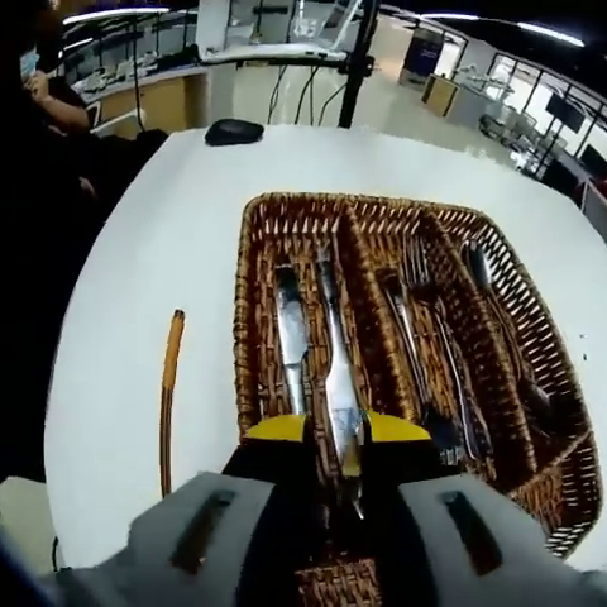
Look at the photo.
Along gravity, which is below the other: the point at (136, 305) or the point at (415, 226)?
It's the point at (136, 305).
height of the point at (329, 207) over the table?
Its height is 4.1 cm.
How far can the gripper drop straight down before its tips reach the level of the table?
The tips are 5.0 cm up.
